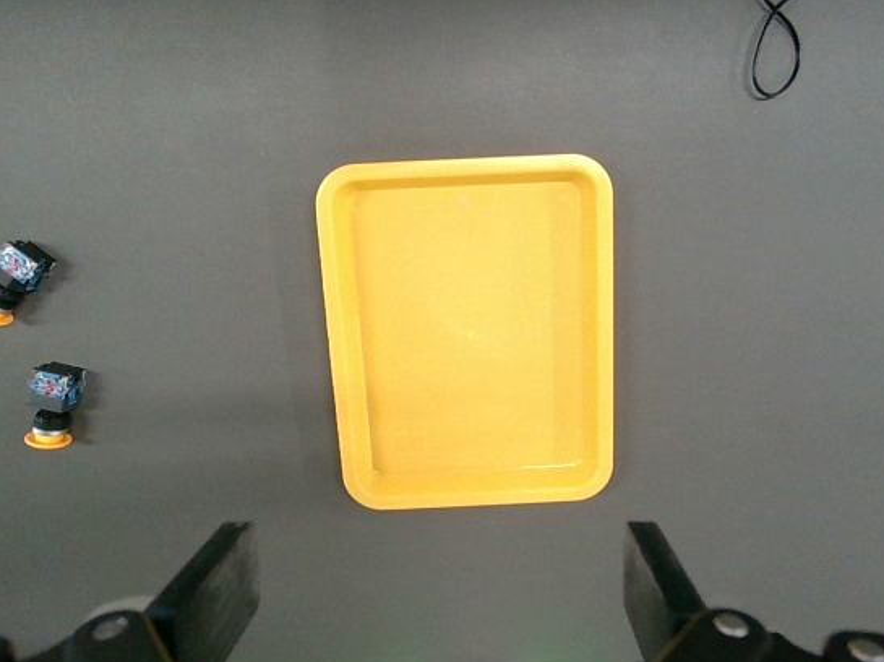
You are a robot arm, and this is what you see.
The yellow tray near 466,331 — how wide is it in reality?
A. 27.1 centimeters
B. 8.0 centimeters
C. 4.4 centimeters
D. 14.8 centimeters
A.
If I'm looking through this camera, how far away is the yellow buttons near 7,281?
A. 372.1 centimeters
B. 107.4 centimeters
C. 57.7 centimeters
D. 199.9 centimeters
C.
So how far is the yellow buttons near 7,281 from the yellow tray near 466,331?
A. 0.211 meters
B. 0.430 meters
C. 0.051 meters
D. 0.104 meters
B.
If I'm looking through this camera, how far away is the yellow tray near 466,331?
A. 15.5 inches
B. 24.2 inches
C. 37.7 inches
B.
